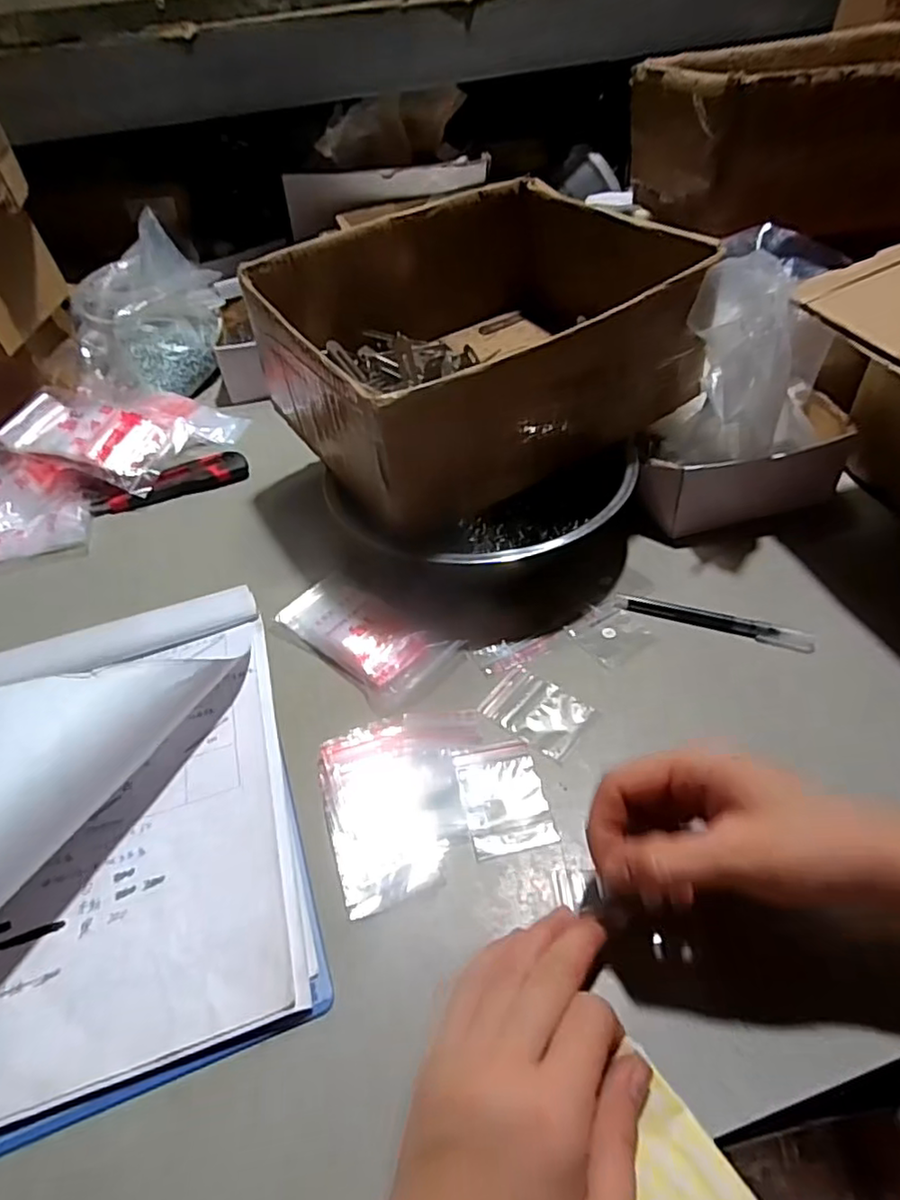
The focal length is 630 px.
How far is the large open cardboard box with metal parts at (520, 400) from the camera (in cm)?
53.2
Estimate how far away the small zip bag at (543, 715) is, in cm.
43.0
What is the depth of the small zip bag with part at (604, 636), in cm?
47.4
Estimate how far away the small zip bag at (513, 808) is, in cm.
39.1
